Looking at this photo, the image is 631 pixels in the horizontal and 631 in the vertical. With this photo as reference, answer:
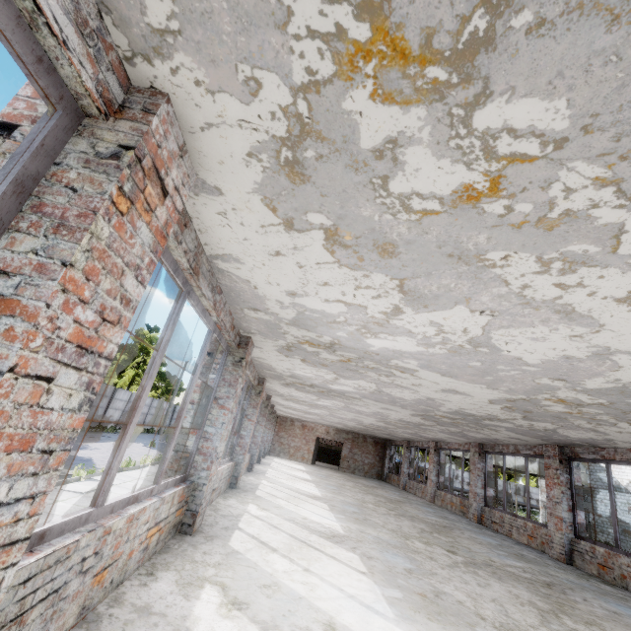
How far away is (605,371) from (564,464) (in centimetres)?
837

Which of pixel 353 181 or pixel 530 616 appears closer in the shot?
pixel 353 181

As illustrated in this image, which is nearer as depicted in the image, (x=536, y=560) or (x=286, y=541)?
(x=286, y=541)

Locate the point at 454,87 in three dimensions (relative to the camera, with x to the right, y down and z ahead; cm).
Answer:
(62, -101, 140)

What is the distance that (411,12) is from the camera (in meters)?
1.20

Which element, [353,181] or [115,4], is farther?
[353,181]

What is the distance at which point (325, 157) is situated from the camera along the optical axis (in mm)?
1885

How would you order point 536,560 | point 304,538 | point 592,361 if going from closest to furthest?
point 592,361
point 304,538
point 536,560

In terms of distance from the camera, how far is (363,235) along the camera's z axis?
97.7 inches

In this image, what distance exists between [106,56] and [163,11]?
37cm

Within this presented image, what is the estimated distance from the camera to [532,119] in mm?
1457

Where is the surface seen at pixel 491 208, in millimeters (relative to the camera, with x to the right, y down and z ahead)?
(1103, -671, 1978)

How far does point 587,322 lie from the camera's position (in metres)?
2.98

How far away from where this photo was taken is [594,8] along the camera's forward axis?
1.09 m

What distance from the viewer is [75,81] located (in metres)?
1.43

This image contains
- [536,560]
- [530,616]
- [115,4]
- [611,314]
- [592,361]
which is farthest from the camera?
[536,560]

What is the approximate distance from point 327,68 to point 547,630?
22.3 feet

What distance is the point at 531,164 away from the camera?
1655 mm

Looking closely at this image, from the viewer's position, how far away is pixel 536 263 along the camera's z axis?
236 centimetres

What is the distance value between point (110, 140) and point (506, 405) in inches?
304

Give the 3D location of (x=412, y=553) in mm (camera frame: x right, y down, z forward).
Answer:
(1998, 4900, 6492)

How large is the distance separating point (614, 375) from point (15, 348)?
5680 mm

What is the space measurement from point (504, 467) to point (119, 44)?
629 inches
